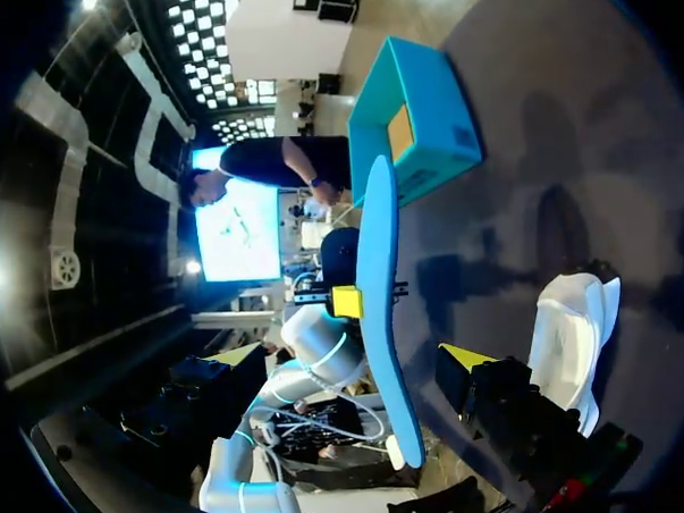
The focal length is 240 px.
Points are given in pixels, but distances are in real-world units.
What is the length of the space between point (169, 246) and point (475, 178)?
6491mm

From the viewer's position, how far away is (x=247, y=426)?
18.14 inches

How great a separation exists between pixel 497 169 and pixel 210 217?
67.97 inches

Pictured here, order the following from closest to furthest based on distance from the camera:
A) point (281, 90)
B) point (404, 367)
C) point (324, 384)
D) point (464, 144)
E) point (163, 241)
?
point (464, 144)
point (324, 384)
point (404, 367)
point (163, 241)
point (281, 90)

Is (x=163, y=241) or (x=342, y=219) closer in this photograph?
(x=342, y=219)

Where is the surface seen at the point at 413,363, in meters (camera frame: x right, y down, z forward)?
(0.210, 0.317, 0.635)

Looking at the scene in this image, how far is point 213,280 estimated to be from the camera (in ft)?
5.61

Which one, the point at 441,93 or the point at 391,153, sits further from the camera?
the point at 391,153

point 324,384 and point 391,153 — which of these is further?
point 391,153

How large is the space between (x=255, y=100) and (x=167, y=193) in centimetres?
350.7

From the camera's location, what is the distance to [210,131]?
223.75 inches

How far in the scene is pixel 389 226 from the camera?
0.14 metres

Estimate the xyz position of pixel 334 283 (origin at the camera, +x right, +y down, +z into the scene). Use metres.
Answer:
(-0.010, 0.033, 0.295)

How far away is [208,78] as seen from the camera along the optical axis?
4264 millimetres

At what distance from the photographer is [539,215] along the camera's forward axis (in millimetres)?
243

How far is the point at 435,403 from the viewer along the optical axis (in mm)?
503

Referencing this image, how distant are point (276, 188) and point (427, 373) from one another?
4.806ft

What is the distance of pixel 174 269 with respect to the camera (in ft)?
16.72

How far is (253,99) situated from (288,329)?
282.87 inches

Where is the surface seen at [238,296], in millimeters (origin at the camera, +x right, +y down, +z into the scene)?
(-2982, 1145, 6380)

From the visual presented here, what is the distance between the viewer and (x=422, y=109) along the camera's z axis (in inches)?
12.41

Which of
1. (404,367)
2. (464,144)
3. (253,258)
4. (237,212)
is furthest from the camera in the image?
(253,258)

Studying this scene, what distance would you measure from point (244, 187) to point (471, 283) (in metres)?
1.55
